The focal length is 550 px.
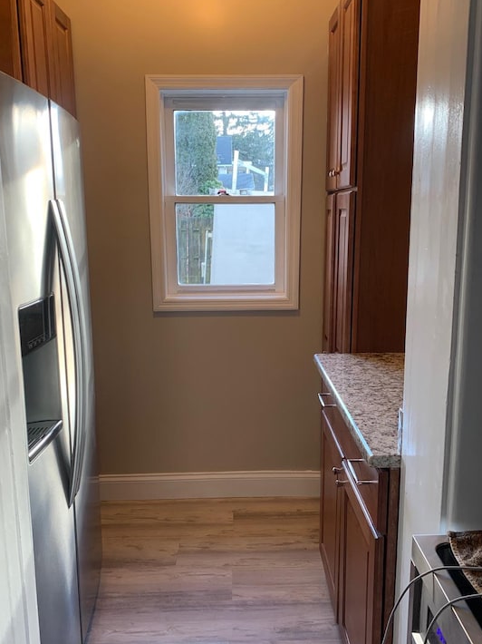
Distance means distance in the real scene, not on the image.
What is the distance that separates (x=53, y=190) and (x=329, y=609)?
188cm

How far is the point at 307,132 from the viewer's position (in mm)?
2743

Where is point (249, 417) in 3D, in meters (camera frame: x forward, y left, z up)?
(3.01, -0.05, -0.53)

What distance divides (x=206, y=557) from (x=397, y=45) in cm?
229

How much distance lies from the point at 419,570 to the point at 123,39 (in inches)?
102

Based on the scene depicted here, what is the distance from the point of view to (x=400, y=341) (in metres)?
2.17

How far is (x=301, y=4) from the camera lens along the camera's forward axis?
2.62 m

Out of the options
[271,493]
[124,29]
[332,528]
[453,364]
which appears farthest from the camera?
[271,493]

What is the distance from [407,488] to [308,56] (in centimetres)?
219

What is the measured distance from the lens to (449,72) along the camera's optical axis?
982mm

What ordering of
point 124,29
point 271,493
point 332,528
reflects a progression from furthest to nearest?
point 271,493
point 124,29
point 332,528

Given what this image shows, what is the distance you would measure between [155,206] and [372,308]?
128 centimetres

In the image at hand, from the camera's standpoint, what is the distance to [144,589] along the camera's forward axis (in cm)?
234

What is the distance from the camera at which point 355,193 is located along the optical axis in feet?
6.84

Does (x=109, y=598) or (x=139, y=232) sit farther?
(x=139, y=232)

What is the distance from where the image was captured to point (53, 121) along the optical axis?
170 cm

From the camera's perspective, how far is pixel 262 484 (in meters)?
3.08

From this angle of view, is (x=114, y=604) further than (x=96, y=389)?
No

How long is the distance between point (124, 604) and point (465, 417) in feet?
5.98

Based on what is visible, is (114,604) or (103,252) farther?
(103,252)

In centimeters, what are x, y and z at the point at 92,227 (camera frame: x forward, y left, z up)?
(280, 76, 48)

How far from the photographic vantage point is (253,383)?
9.78 ft

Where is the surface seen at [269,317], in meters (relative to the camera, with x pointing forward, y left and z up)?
(2.92, -0.15, 0.03)
